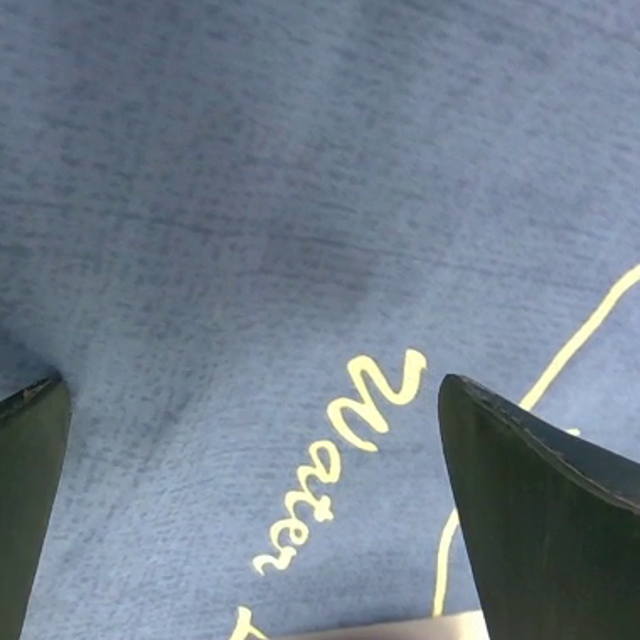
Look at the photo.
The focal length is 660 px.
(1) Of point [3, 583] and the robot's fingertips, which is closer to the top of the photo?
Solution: The robot's fingertips.
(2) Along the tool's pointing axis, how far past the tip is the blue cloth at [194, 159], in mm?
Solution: 25 millimeters.
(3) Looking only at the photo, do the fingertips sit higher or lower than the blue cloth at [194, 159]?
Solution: Lower.
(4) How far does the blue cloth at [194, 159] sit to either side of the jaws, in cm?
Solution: 1.1 centimeters left.
